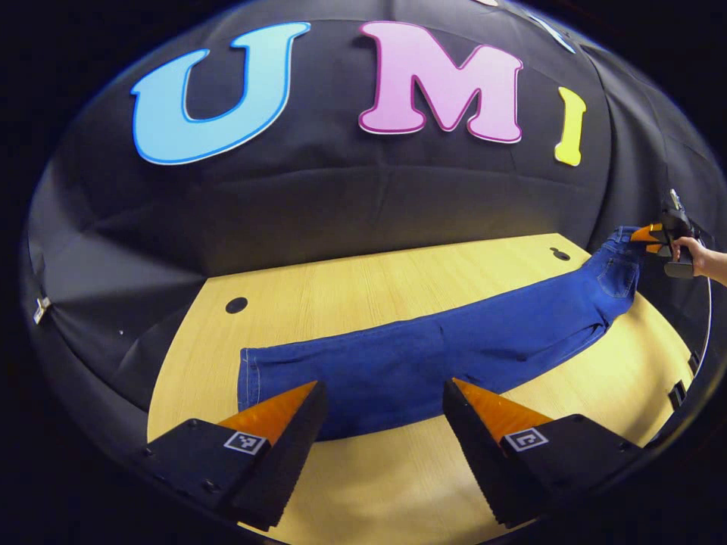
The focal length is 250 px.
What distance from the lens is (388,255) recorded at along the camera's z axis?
605 mm

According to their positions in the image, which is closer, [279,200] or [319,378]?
[319,378]

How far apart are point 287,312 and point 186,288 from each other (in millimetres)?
367

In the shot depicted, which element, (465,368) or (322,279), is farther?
(322,279)

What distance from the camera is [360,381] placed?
0.30 m

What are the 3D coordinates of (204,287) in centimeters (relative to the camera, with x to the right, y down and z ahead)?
(-44.2, 4.3, 56.5)

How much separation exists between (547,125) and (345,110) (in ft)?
1.53

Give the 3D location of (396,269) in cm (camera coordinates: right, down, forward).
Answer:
(7.6, -0.7, 55.3)

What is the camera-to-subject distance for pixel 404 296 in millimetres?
471

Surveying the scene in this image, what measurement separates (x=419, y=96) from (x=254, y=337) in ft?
1.88

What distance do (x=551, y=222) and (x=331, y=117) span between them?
2.328ft

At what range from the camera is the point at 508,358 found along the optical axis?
30.1cm

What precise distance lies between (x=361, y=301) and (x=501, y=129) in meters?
0.50

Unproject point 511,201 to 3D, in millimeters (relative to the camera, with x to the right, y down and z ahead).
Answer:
(375, -211, 514)

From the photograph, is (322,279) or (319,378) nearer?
(319,378)

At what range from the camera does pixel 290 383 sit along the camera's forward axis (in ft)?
1.02

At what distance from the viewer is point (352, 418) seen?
0.842ft

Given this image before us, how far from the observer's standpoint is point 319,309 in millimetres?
459

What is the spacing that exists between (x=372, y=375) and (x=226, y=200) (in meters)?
0.45

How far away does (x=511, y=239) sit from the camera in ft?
2.07

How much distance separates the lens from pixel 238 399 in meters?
0.29
